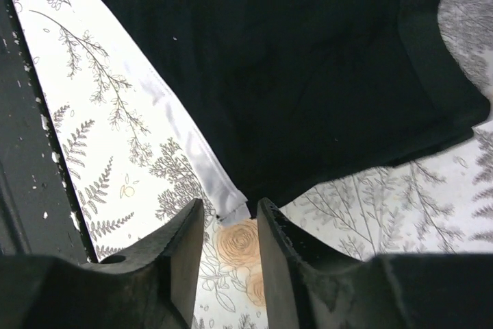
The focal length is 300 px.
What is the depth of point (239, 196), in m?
0.208
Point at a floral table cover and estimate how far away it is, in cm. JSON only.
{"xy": [437, 205], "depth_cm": 22.1}
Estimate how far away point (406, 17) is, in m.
0.201
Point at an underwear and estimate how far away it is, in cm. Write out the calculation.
Position in the image: (318, 89)
Edges: (166, 113), (436, 17)
Apparent size = sqrt((436 - 166)^2 + (113 - 17)^2) = 287 px
True size: about 20.1 cm
Depth = focal length * true size / apparent size = 300 * 20.1 / 287 = 21.0 cm
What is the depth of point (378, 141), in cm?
20.7
